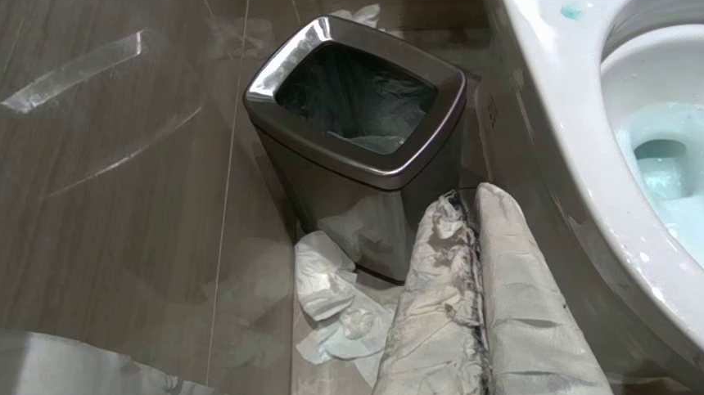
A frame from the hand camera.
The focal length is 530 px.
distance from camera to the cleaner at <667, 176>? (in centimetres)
Approx. 61.8 cm
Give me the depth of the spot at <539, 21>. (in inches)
Approx. 19.3 in
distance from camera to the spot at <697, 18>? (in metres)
Approx. 0.530 m
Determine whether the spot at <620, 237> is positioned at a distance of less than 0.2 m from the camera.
No
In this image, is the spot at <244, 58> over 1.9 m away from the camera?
No
